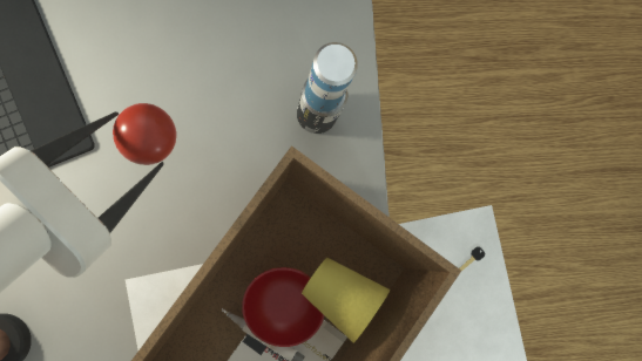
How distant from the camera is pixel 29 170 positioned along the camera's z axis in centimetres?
51.4

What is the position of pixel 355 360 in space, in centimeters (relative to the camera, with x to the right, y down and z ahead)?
(4.8, 26.1, 80.4)

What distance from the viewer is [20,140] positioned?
2.817ft

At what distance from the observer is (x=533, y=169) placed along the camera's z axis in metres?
1.85

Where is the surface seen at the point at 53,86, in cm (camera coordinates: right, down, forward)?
(-41.9, -14.7, 87.6)

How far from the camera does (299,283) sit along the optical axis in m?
0.85

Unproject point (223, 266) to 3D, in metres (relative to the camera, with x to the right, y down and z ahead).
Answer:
(-0.154, 0.136, 0.877)

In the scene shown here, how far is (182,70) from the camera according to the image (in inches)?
35.98

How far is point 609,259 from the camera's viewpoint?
184.4 centimetres

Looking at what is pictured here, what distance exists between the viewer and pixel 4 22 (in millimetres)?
881

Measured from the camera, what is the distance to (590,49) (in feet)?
6.34

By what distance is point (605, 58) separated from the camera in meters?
1.93
